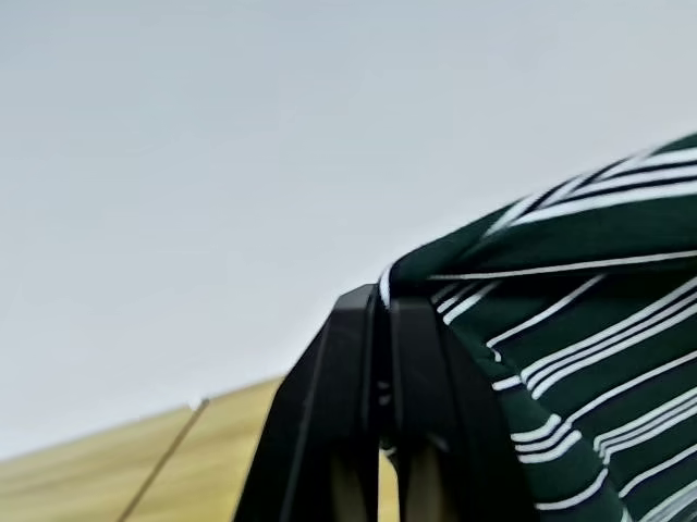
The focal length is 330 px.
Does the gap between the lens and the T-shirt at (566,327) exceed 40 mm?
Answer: Yes
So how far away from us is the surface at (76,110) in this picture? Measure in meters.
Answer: Approximately 0.458 m
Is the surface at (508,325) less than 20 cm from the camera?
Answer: Yes
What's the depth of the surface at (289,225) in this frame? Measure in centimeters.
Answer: Approximately 51.5 cm
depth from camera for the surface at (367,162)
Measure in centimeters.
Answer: Approximately 47.8 cm
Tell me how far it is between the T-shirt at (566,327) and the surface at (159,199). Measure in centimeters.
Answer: Approximately 56.1 cm
